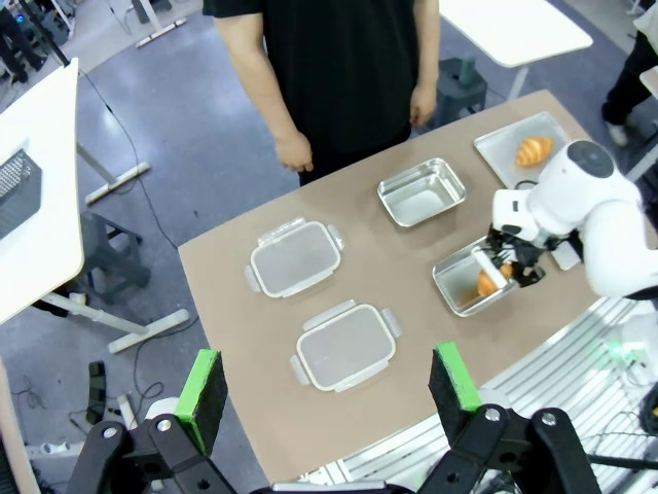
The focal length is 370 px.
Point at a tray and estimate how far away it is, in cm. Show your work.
Location: (428, 189)
Opposite edges: (386, 209), (456, 176)
Size in pixels = sqrt((456 - 386)^2 + (209 - 176)^2) = 77 px
Physical size ≈ 18.5 cm
Depth = focal length * physical size / size in pixels = 370 * 18.5 / 77 = 88.9 cm
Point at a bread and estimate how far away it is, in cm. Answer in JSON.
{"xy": [536, 149], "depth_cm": 84.2}
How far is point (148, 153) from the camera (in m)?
2.132
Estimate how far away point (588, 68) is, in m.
2.176
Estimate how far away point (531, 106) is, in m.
0.955
